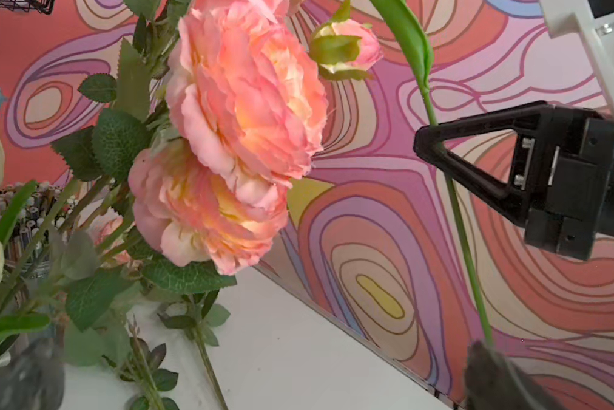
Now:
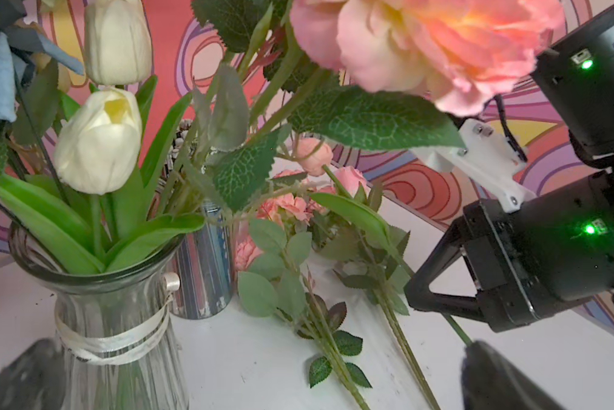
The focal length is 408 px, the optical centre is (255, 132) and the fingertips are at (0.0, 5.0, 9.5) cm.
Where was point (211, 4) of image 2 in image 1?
[68, 147]
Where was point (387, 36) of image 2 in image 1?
[190, 242]
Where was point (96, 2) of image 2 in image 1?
out of view
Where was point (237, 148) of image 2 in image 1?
[85, 278]
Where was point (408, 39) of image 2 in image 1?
[201, 245]
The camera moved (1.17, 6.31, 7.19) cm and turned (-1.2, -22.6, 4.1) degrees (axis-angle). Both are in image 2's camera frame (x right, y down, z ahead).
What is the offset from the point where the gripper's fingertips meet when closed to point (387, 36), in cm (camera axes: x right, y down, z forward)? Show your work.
Same point in image 1: (190, 242)
Lens distortion: small, but non-square pixels can throw off triangulation
Depth ≈ 10.1 cm
Right of the camera ≈ 3.3 cm
Down from the camera ≈ -2.2 cm
Offset = (right, down, depth) - fingertips = (3.3, -2.2, 10.1) - (0.0, 5.0, 9.5) = (3.3, -7.2, 0.6) cm
Is that point where the fingertips would close? no
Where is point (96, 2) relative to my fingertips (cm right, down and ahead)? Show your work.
Same point in image 1: out of view, so can't triangulate
Depth ≈ 21.1 cm
Right of the camera ≈ -8.2 cm
Down from the camera ≈ -6.3 cm
Offset = (right, down, depth) - fingertips = (-8.2, -6.3, 21.1) - (0.0, 5.0, 9.5) = (-8.2, -11.3, 11.6) cm
Is that point where the fingertips would close? no
